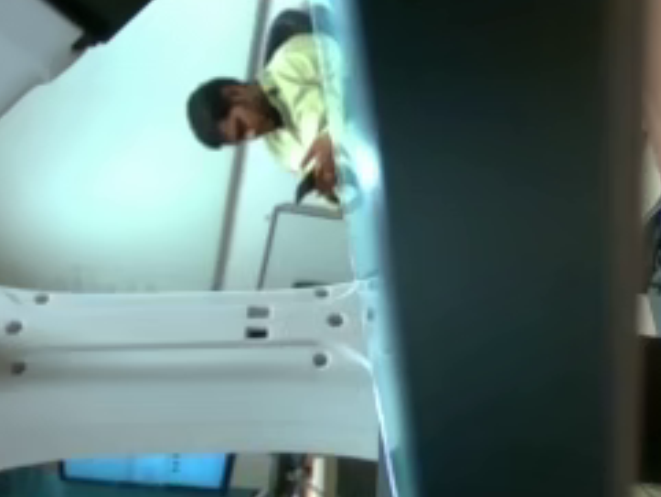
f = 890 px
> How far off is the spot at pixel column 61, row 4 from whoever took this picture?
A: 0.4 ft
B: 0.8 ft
B
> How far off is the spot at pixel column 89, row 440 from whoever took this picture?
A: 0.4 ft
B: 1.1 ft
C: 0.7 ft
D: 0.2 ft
B
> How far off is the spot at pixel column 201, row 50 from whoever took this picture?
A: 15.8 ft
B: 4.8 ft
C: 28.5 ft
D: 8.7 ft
D
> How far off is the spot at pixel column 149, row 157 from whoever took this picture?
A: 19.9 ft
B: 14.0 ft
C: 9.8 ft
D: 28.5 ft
C
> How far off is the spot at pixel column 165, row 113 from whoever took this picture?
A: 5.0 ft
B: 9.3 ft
B
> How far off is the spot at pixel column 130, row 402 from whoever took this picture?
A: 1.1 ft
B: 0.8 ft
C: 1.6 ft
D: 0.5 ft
A
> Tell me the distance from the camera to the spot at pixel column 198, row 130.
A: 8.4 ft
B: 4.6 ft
A
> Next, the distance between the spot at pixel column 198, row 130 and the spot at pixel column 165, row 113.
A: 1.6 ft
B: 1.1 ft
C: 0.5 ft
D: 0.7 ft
B
